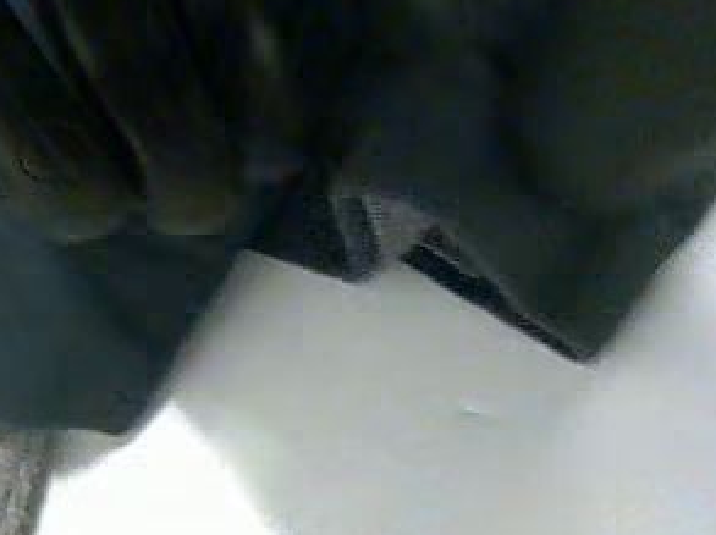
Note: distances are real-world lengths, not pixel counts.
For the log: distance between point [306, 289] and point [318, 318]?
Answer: 0.6 cm.
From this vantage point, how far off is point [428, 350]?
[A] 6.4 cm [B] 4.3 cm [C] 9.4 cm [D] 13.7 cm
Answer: [D] 13.7 cm
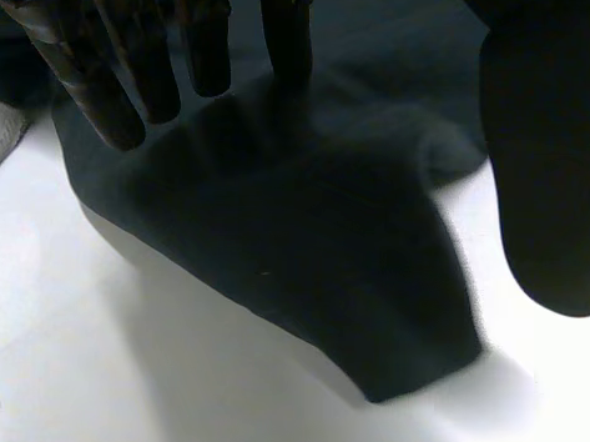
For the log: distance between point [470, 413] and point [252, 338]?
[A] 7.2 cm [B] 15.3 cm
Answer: [A] 7.2 cm
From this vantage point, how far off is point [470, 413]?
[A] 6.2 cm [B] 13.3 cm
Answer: [B] 13.3 cm
